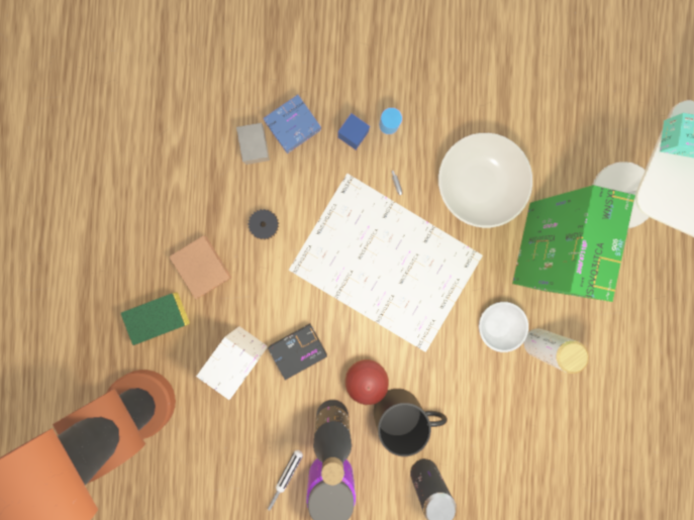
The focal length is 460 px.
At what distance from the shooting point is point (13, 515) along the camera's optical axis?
0.421 m

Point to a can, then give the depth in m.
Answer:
(432, 493), 0.741 m

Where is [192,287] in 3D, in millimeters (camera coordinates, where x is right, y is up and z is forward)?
(-276, -49, 828)

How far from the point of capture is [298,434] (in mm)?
859

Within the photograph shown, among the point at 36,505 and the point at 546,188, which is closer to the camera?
the point at 36,505

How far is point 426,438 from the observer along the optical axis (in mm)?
782

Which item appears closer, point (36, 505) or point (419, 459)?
point (36, 505)

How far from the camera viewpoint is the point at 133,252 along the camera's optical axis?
2.781 feet

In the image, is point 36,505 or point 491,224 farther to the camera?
point 491,224

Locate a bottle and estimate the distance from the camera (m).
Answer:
(332,439), 0.696 m

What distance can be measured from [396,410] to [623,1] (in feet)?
2.922

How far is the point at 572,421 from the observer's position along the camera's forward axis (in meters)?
0.876

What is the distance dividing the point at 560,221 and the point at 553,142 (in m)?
0.219

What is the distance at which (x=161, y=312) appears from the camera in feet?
2.683

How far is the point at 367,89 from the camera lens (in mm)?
860

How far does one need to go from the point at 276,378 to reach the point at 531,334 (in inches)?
18.74

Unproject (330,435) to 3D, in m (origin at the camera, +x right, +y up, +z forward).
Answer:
(-0.024, -0.265, 0.704)

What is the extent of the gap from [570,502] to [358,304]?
1.791 feet

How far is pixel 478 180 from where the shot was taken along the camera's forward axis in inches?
34.02

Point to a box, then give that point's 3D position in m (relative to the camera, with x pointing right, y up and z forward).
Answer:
(200,267), at (-0.262, -0.013, 0.829)
